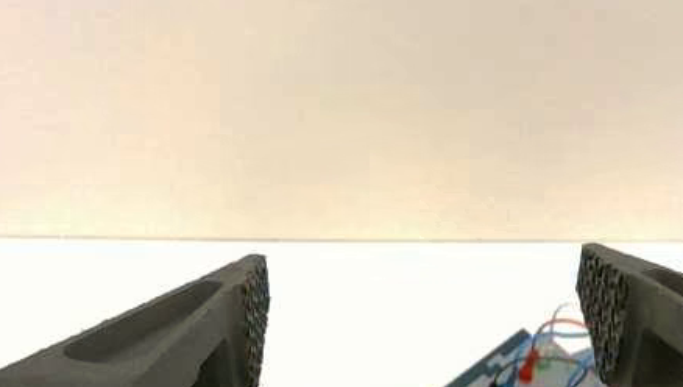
Camera distance of the spot at (66, 2)?
A) 309 mm B) 542 mm
=> B) 542 mm
Let me know the depth of the spot at (395, 208).
A) 1958 mm B) 1179 mm C) 710 mm D) 427 mm
=> C) 710 mm
Estimate the true distance between the spot at (395, 208) and the spot at (563, 292).
A) 106 mm B) 198 mm
=> B) 198 mm
Give me the depth of the spot at (563, 292).
A) 279 mm B) 703 mm C) 176 mm D) 443 mm
=> B) 703 mm
